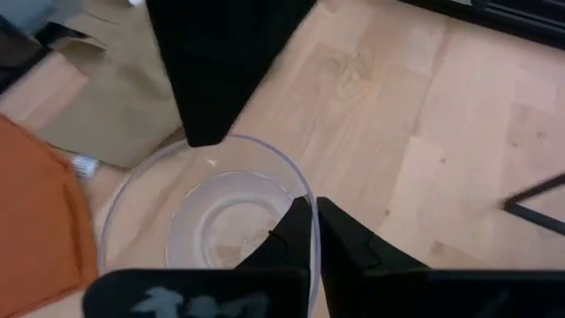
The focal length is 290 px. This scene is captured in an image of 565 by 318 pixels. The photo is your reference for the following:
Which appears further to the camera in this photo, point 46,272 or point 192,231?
point 46,272

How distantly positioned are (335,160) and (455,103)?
0.518ft

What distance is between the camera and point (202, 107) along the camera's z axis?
0.258 ft

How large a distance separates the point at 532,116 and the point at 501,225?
14.4 cm

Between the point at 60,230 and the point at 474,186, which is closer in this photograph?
the point at 60,230

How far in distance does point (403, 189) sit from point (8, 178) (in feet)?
1.219

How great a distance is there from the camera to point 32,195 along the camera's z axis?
0.246 meters

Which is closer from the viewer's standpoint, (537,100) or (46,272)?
(46,272)

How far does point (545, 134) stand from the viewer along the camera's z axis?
0.986 feet

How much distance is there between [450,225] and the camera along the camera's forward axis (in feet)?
0.835

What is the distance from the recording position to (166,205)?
0.260 m

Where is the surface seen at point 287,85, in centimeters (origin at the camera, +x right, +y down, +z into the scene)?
(0.4, -8.5, 32.6)

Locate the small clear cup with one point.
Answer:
[212,220]

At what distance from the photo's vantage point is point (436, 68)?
0.341 metres

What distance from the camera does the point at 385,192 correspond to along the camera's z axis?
0.269m

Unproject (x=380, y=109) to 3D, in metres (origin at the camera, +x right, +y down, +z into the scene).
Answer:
(0.107, -0.055, 0.312)

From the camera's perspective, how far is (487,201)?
0.871 feet

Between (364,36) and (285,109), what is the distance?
0.506ft
